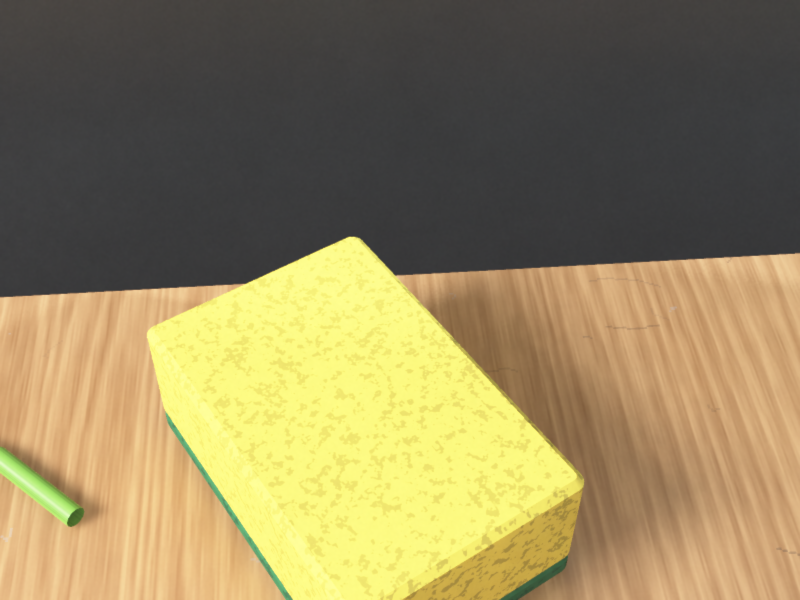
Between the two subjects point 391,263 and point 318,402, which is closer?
point 318,402

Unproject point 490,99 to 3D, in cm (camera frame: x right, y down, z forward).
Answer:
(3.4, -7.5, 43.3)

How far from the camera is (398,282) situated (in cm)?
31.4

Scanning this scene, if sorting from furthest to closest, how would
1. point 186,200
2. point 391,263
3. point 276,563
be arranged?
point 391,263 > point 186,200 > point 276,563

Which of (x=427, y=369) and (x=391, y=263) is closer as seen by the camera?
(x=427, y=369)

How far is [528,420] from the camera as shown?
283 mm

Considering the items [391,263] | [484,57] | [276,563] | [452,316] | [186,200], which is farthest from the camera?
[391,263]

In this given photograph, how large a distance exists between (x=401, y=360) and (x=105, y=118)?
18.8 centimetres

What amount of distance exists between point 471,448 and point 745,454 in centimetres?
9.4

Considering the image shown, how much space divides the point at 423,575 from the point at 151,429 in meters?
0.110

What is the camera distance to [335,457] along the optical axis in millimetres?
274

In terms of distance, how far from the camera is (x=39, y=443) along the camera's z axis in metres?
0.326

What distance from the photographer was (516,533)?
265mm

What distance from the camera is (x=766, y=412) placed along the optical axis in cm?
33.5

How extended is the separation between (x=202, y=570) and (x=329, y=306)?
7.6 centimetres

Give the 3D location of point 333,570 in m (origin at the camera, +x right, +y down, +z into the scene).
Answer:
(-0.015, 0.060, 0.254)

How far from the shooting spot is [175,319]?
0.997ft

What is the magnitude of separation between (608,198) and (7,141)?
23.7 centimetres

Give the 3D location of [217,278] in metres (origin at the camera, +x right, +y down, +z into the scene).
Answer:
(-0.078, -0.009, 0.490)

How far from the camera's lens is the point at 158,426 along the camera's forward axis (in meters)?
0.330

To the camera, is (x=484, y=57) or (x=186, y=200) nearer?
(x=484, y=57)

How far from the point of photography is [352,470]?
272 mm

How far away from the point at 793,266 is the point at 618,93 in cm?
10.1
